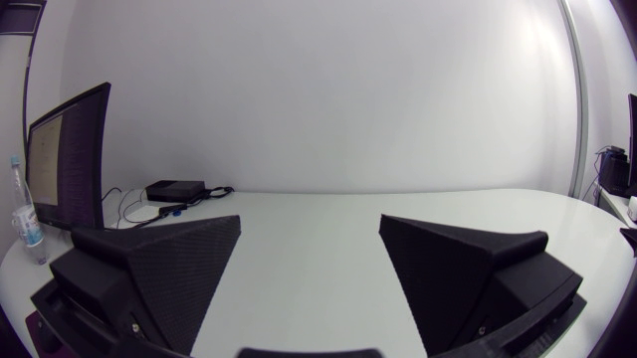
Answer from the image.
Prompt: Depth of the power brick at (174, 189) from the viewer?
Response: Measured from the camera, the power brick at (174, 189) is 73.2 centimeters away.

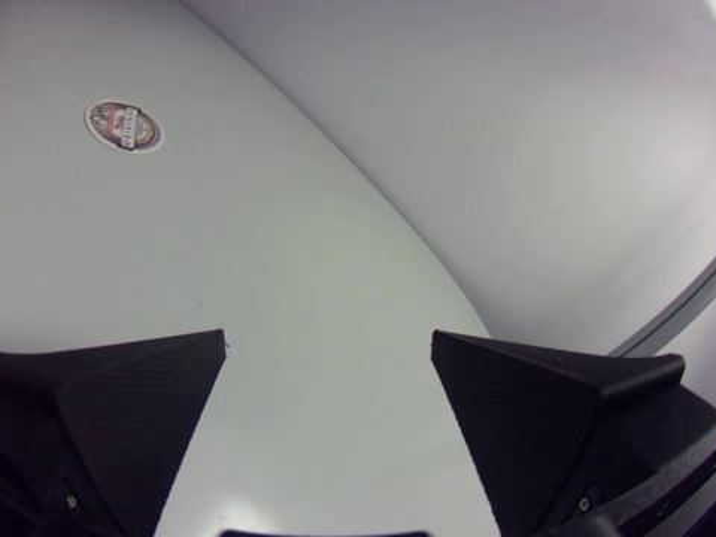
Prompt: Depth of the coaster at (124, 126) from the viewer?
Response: Measured from the camera, the coaster at (124, 126) is 27.9 centimeters away.

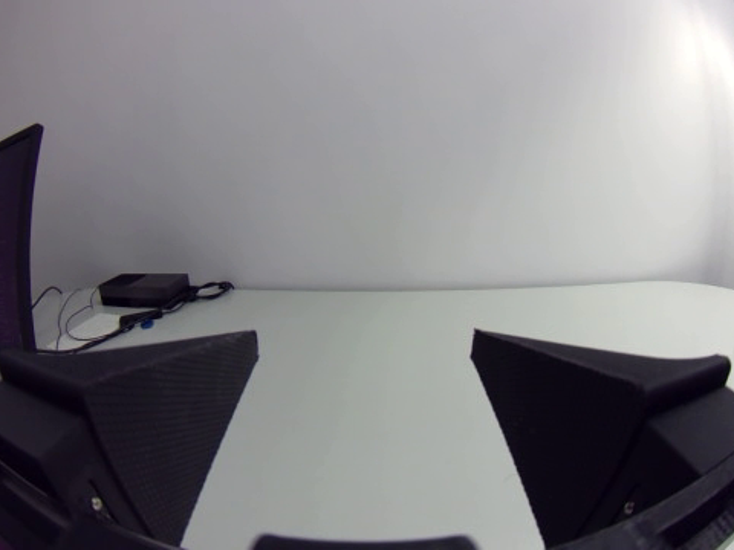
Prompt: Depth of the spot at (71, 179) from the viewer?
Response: Measured from the camera, the spot at (71, 179) is 79.9 centimeters away.

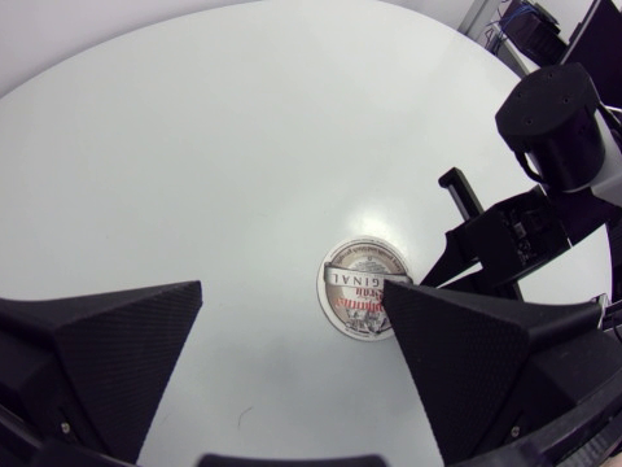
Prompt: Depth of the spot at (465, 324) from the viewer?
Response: Measured from the camera, the spot at (465, 324) is 6.6 centimeters away.

